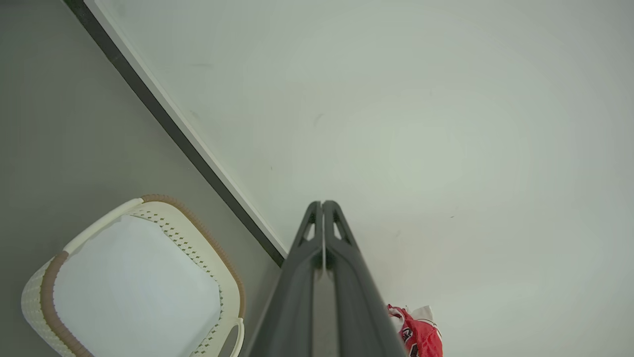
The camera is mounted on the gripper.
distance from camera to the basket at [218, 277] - 19.5in
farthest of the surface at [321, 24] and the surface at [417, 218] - the surface at [417, 218]
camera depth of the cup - not in the image
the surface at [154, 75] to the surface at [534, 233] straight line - 42.4in
